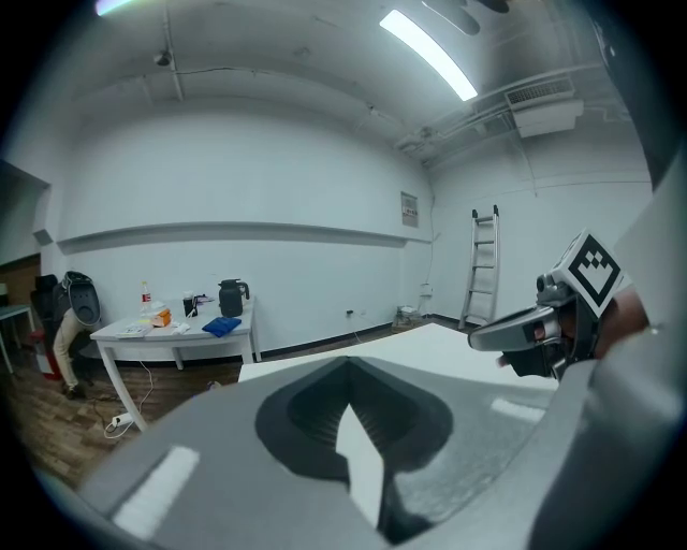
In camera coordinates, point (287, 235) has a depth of 1.64 metres.
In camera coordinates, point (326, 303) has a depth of 1.92 metres.
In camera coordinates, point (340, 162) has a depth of 1.81 metres.
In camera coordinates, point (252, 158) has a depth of 1.33 metres.
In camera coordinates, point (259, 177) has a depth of 1.39 metres.
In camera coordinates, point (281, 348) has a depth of 1.67 metres.
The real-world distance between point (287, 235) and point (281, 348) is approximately 1.26 metres.
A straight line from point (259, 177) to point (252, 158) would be 0.24 metres long.
